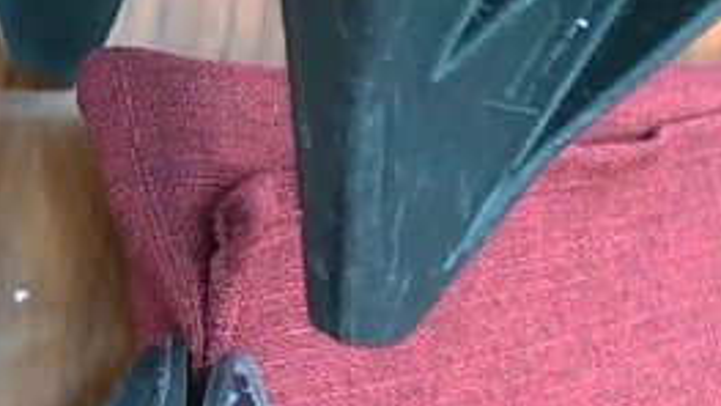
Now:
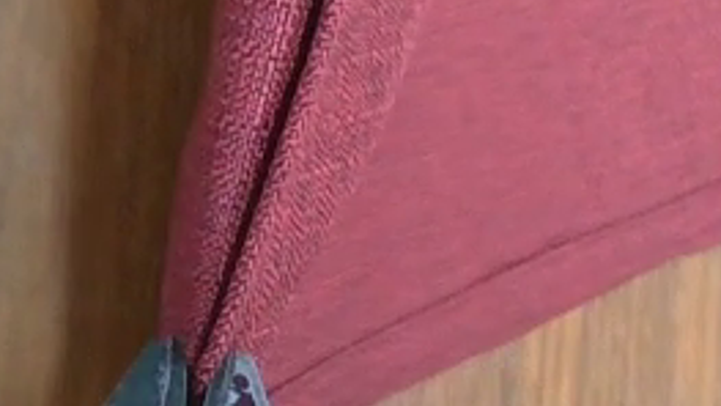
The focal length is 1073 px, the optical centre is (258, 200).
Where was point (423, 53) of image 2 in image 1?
out of view
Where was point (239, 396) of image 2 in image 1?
on the gripper
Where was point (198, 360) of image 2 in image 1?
on the gripper
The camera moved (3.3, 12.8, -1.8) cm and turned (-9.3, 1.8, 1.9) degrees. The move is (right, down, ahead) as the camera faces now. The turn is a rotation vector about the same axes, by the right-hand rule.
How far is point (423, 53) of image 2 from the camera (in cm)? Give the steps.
Match in image 1: out of view, so can't triangulate
Estimated depth ≈ 22.0 cm
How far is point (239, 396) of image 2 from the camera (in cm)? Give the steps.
Match in image 1: it moves with the camera, so can't triangulate
Estimated depth ≈ 12.2 cm
